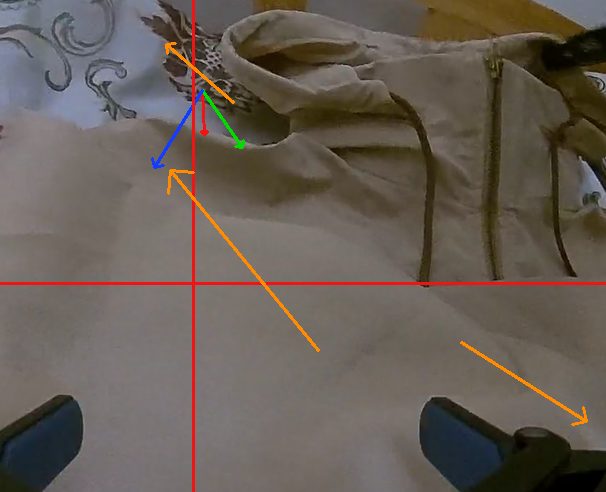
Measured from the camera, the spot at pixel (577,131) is 359 millimetres away.
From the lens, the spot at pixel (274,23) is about 340 millimetres away.
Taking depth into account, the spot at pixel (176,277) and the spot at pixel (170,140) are 95 millimetres apart.
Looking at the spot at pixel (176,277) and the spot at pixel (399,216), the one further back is the spot at pixel (399,216).
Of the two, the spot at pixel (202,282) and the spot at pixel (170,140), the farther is the spot at pixel (170,140).
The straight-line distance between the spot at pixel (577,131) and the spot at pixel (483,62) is 104 millimetres.
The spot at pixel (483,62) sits 319 millimetres from the camera.
